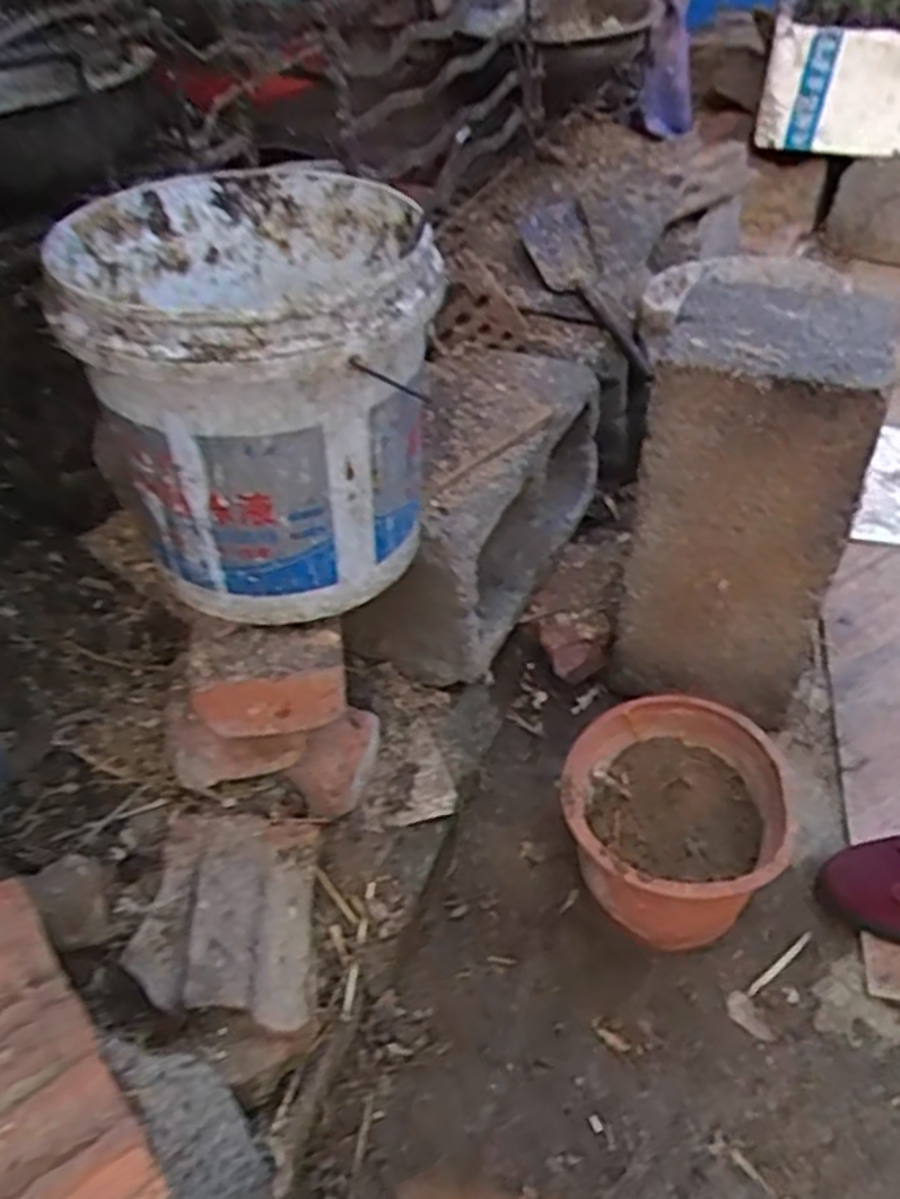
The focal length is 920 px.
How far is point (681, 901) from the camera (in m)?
0.701
